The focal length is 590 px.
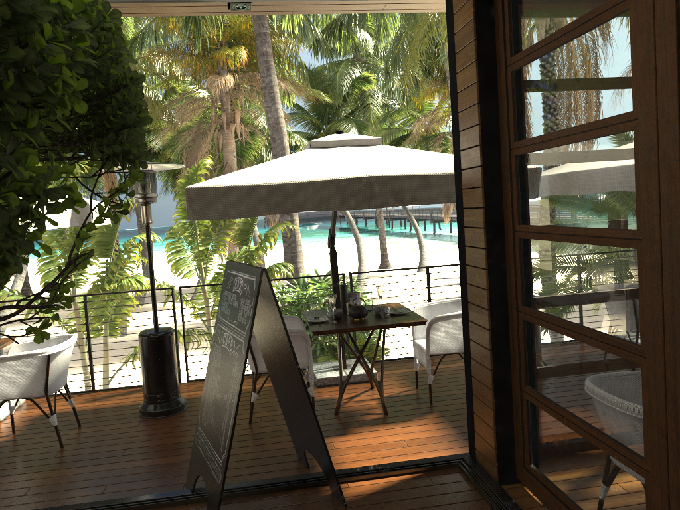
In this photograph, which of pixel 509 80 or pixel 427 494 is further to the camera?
pixel 427 494

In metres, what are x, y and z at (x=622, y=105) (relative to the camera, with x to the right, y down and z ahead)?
(1.09, -0.53, 2.28)

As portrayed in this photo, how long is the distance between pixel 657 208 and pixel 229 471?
304 centimetres

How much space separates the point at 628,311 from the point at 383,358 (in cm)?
286

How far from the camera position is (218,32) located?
1916cm

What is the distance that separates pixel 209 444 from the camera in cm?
336

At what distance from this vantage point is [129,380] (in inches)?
533

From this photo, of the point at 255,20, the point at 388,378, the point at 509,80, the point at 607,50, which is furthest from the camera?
the point at 255,20

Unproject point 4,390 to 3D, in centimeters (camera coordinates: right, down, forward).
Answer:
(-249, 109, 438)

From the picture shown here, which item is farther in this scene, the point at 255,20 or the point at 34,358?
the point at 255,20

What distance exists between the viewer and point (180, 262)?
12145 millimetres

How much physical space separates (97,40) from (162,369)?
14.2 ft

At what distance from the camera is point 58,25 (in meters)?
0.67

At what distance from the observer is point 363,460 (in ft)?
12.8

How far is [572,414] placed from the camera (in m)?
2.81

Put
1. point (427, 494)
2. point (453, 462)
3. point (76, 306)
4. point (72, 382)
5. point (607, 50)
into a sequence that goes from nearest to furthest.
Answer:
1. point (607, 50)
2. point (427, 494)
3. point (453, 462)
4. point (76, 306)
5. point (72, 382)

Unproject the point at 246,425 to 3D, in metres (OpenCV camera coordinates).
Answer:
(-0.75, 1.45, 4.68)

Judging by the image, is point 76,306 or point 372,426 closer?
point 372,426

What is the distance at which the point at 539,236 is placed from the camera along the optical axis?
9.81ft

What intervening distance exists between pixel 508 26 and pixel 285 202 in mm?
1667

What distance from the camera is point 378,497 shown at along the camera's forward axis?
3.41m

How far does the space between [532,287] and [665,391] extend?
1.05m

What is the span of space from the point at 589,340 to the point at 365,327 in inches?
85.8
